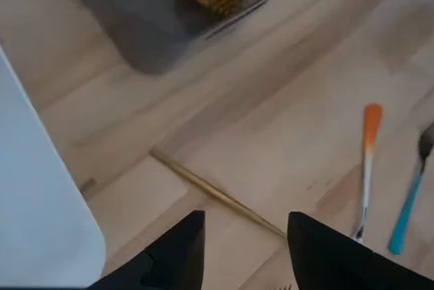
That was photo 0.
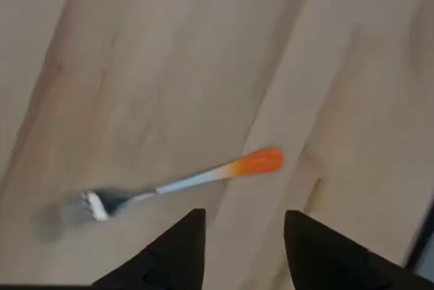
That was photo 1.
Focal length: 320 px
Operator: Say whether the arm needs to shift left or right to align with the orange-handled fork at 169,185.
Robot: Left
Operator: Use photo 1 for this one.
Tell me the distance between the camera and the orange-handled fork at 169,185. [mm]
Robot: 226 mm
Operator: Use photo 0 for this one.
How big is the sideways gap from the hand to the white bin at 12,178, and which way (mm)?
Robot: 149 mm left
